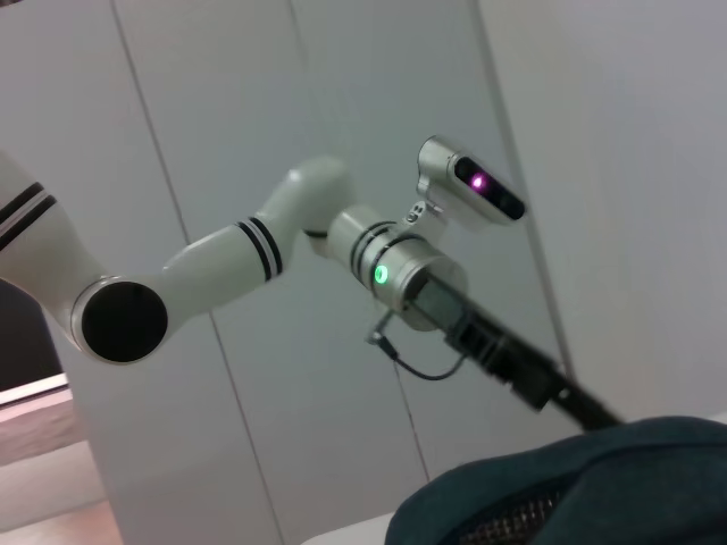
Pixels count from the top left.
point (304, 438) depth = 1.54 m.
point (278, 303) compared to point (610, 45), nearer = Point (610, 45).
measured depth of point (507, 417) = 1.52 m.
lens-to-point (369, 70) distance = 1.45 m.
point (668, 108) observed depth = 0.82 m.
